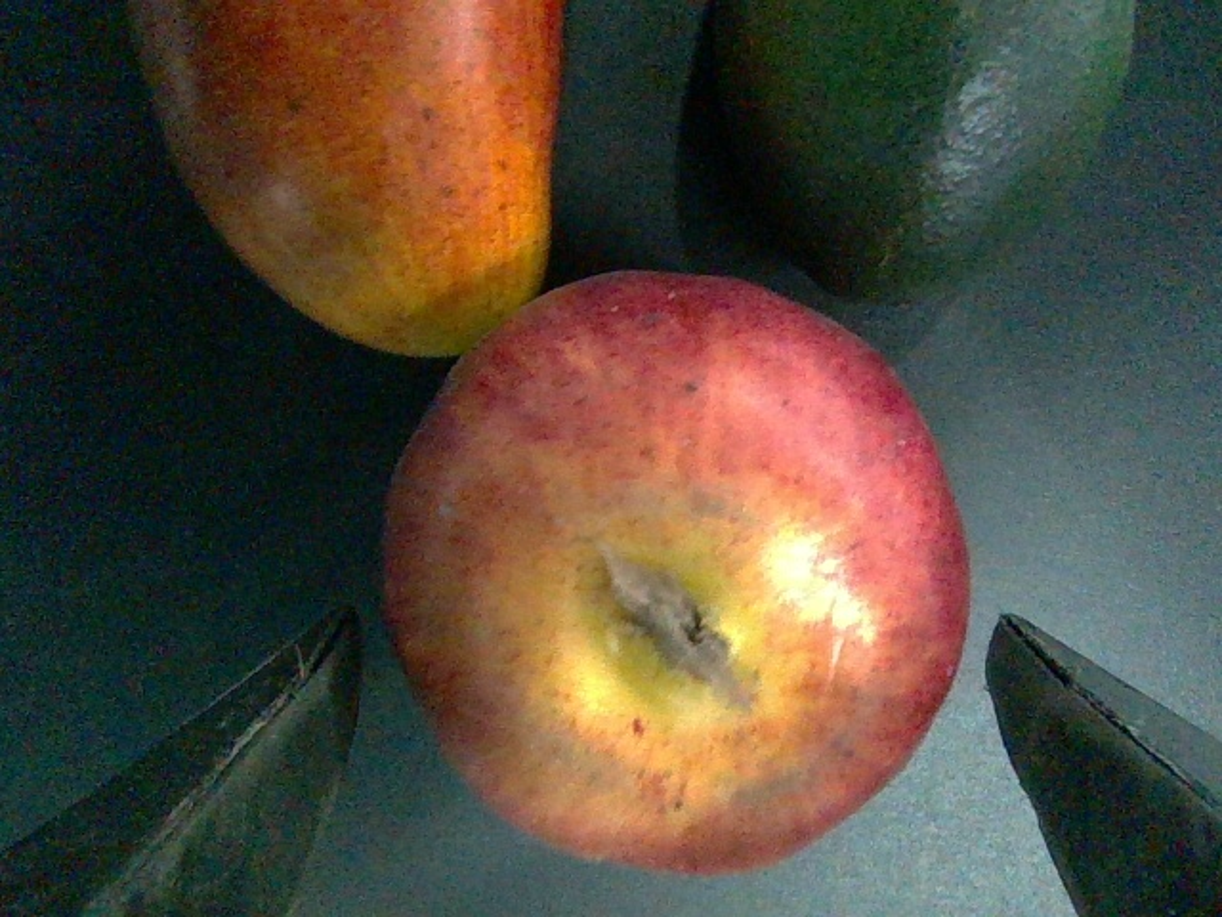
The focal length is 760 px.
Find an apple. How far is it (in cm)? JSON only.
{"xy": [680, 574], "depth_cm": 7.4}
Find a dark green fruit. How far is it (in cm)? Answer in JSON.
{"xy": [917, 125], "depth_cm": 9.9}
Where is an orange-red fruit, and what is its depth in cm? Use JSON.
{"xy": [373, 163], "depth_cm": 9.8}
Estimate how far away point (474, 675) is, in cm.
7.8
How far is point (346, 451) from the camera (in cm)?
14.8
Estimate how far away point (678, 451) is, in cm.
7.4
